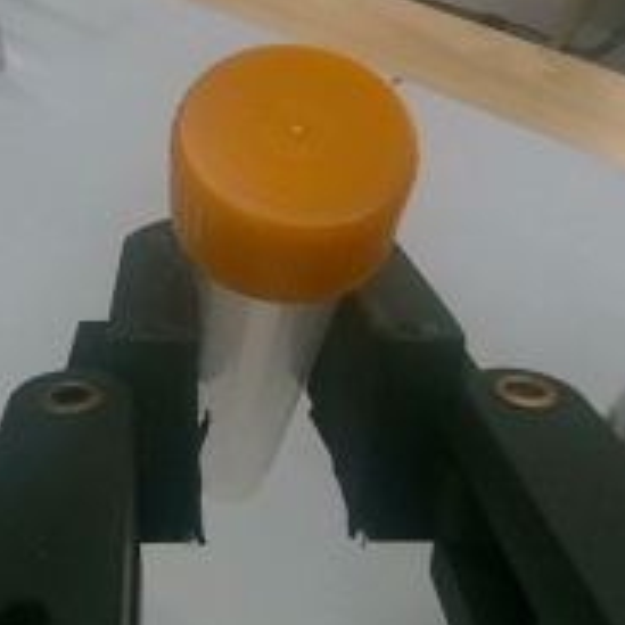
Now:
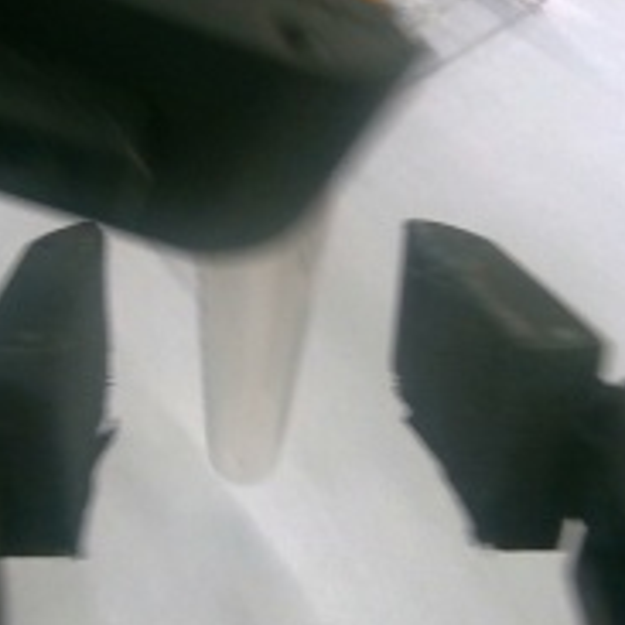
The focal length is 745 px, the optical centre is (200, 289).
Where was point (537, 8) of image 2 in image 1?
[0, 66]
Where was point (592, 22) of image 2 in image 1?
[39, 70]
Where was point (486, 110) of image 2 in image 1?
out of view
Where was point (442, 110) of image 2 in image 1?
out of view
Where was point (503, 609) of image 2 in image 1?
out of view
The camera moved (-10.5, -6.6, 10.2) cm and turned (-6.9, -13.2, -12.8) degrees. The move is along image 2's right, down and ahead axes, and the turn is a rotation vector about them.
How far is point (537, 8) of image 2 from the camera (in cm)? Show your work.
Same point in image 1: (0, 66)
Lens distortion: small
Corrected for the turn = (0, 66) rotated by (6.9, 13.2, 12.8) degrees = (235, -49)
Parallax in x = 235 - 537 = -302 px
Pixels from centre = 235 - 200 = 35 px
Depth = (focal length * move right - pixels from centre * move ahead) / parallax = (745 * (-10.5) - 35 * 10.2) / (-302) = (-7822.5 - 357) / (-302) = -8179.5 / (-302) = 27.1 cm
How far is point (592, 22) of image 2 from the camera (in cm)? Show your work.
Same point in image 1: (39, 70)
Lens distortion: small
Corrected for the turn = (39, 70) rotated by (6.9, 13.2, 12.8) degrees = (273, -39)
Parallax in x = 273 - 592 = -319 px
Pixels from centre = 273 - 200 = 73 px
Depth = (focal length * move right - pixels from centre * move ahead) / parallax = (745 * (-10.5) - 73 * 10.2) / (-319) = (-7822.5 - 744.6) / (-319) = -8567.1 / (-319) = 26.9 cm
